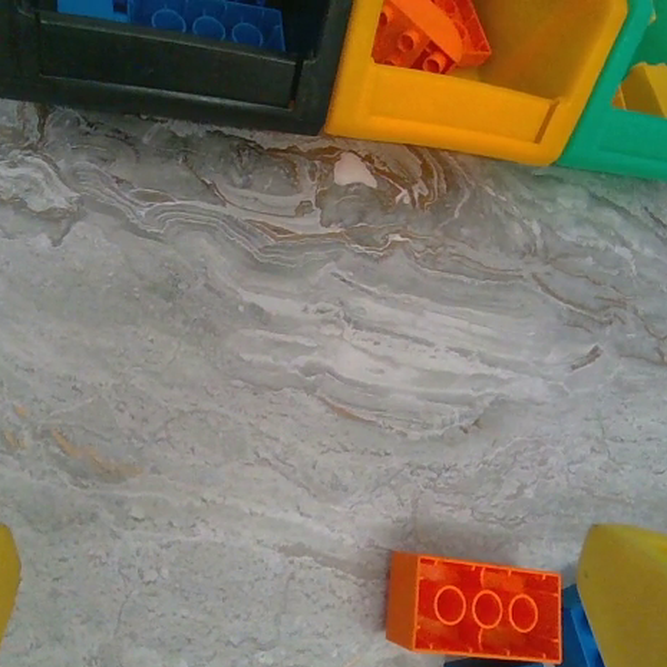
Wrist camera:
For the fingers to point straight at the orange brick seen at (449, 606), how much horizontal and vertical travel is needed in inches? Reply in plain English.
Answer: 2.2 inches right and 4.0 inches down in the tool frame.
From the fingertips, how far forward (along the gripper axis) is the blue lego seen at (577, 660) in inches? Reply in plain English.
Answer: Approximately 3.0 inches.
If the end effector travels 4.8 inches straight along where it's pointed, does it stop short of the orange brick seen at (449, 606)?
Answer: No.
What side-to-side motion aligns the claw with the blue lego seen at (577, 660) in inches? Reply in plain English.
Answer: Maybe 4.4 inches right.
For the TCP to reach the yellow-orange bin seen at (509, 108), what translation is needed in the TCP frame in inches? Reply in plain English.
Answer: The fingertips need to go 3.7 inches right, 2.4 inches up and 7.8 inches forward.
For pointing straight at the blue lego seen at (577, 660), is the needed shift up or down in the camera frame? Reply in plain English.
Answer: Nudge it down.
